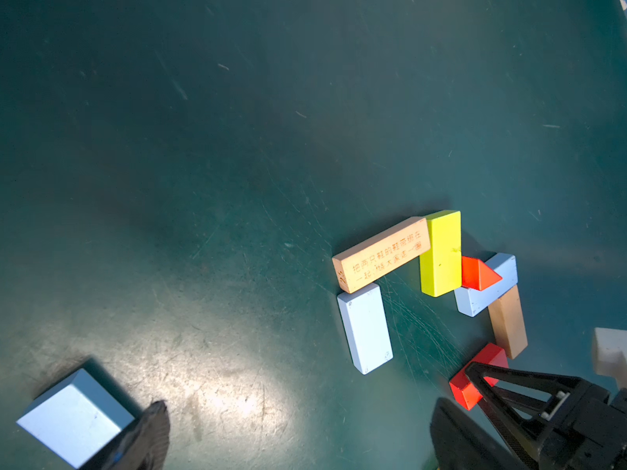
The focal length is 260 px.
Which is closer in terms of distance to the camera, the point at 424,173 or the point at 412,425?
the point at 424,173

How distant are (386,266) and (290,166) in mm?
93

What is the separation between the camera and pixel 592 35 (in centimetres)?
25.5

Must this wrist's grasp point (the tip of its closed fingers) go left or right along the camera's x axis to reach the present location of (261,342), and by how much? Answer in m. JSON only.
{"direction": "left", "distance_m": 0.032}

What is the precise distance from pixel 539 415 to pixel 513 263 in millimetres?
111

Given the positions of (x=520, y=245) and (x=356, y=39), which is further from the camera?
(x=520, y=245)

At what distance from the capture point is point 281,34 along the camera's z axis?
15.2cm

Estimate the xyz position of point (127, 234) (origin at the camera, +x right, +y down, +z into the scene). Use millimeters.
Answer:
(-100, 0, 137)

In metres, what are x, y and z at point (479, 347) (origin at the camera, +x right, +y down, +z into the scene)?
(0.166, 0.106, 0.269)

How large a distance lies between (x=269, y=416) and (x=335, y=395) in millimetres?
54

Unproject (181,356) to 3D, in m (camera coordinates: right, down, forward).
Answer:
(-0.082, 0.071, 0.158)

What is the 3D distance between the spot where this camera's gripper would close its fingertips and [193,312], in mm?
94

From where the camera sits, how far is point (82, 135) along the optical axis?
124 millimetres

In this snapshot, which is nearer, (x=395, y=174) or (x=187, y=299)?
(x=187, y=299)

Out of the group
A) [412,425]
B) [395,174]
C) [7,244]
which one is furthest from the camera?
[412,425]

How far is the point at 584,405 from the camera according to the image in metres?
0.19

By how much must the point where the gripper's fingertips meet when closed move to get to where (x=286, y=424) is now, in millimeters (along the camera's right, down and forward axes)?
(-17, 82, 102)

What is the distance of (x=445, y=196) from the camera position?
0.22 m

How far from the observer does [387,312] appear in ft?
0.71

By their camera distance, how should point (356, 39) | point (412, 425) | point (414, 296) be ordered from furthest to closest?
point (412, 425)
point (414, 296)
point (356, 39)

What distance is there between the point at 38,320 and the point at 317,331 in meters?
0.16

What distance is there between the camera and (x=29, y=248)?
122 millimetres

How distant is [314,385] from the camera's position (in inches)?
7.86

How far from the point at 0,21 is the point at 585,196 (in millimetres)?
464

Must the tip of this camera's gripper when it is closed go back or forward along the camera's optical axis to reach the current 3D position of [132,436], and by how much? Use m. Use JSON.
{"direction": "back", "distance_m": 0.025}

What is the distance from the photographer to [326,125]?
6.74 inches
